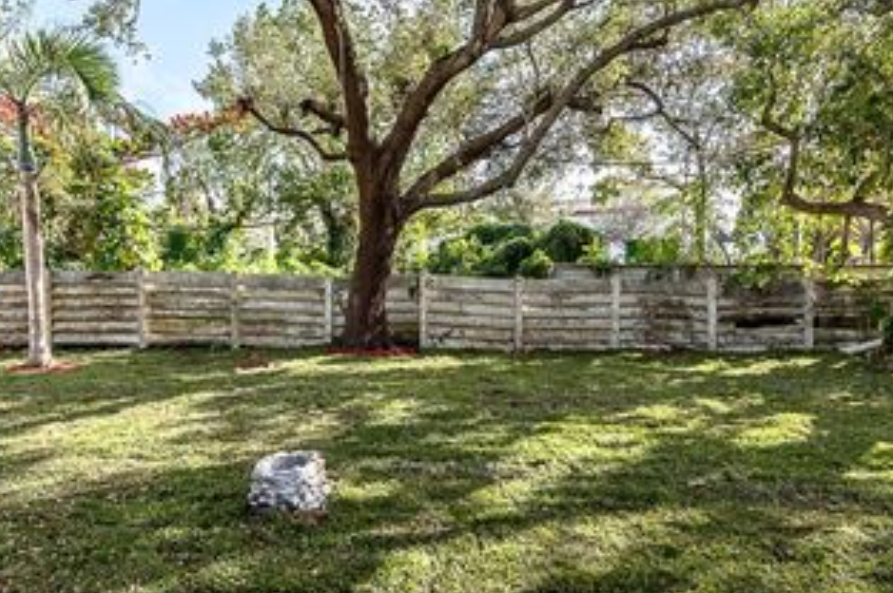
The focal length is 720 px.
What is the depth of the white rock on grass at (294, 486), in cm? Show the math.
Endpoints: (248, 482), (332, 482)
True span ≈ 38.2 cm
Span in pixels = 332 - 248 = 84 px
Distance from the camera = focal length × true span / span in pixels = 720 × 38.2 / 84 = 327.4 cm
